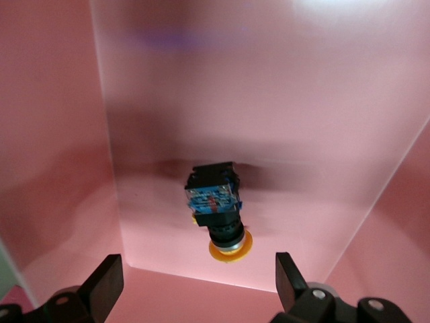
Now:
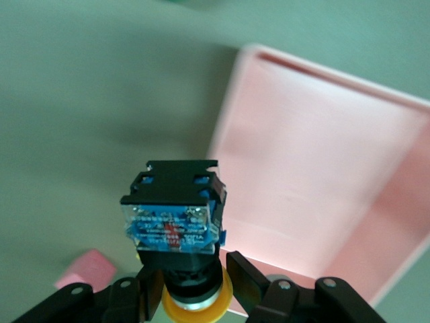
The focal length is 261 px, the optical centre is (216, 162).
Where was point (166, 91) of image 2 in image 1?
out of view
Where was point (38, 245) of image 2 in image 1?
out of view
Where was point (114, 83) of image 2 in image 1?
out of view
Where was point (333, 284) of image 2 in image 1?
on the gripper
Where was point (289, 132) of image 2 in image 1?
[200, 89]
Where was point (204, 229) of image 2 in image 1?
moved
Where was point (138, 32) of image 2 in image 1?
out of view
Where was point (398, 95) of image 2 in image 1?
out of view
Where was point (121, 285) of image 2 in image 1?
on the gripper
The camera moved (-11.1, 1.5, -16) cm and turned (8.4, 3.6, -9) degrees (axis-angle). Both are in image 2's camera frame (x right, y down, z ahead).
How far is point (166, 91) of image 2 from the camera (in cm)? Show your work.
In image 1: out of view, so can't triangulate
Estimated depth ≈ 33.9 cm
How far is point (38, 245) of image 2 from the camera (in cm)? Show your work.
In image 1: out of view, so can't triangulate
Estimated depth ≈ 49.8 cm
